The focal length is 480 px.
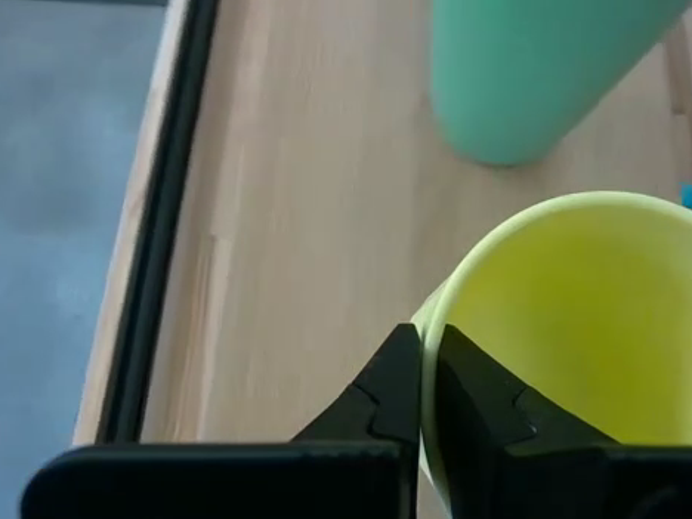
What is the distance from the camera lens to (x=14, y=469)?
3.449ft

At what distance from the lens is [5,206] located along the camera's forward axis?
4.065ft

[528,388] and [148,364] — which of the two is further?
[148,364]

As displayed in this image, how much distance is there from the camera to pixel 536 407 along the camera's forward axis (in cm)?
6.5

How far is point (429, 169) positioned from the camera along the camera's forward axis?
21.3cm

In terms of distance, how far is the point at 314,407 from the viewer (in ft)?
0.615

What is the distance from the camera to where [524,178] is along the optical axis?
20.9 cm

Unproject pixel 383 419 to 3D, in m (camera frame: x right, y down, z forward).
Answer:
(0.005, 0.021, 0.063)

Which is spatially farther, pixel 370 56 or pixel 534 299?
pixel 370 56

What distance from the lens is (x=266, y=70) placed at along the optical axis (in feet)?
0.767

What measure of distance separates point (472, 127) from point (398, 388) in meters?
0.141

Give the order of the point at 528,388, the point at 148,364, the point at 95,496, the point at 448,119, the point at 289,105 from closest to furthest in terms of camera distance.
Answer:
the point at 95,496, the point at 528,388, the point at 448,119, the point at 289,105, the point at 148,364

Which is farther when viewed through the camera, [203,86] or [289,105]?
[203,86]

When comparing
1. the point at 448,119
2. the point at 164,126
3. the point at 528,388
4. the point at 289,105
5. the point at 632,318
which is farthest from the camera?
the point at 164,126

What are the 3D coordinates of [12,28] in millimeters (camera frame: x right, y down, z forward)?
(-908, -631, 1396)

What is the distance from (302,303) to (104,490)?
0.538 feet

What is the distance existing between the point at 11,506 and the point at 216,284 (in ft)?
3.352

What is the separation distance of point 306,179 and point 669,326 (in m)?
0.151

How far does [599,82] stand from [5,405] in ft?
4.285

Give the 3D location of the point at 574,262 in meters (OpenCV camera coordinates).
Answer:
(0.061, 0.001, 0.123)

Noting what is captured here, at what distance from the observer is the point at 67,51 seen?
1359 millimetres

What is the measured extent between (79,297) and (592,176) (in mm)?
1191

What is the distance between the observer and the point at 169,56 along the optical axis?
15.67 inches
